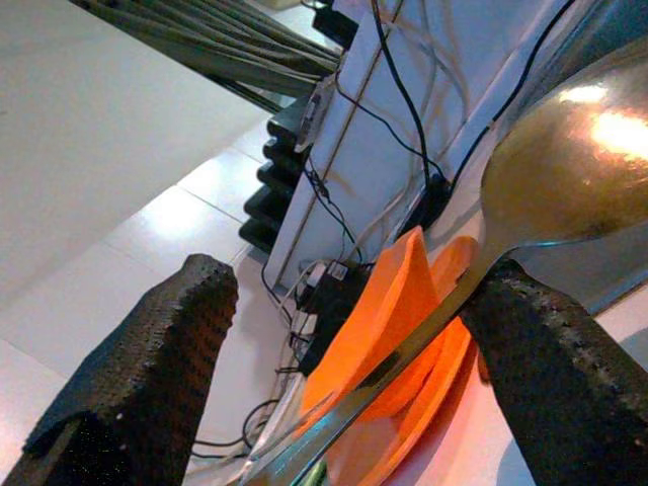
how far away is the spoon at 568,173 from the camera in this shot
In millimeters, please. 107 millimeters
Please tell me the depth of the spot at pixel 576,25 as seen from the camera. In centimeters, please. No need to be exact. 42 centimeters
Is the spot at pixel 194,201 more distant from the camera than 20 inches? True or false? True
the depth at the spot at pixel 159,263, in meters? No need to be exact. 0.92 meters
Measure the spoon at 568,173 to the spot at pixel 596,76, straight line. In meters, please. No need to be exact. 0.03 meters
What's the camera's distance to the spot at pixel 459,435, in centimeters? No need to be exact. 21 centimeters
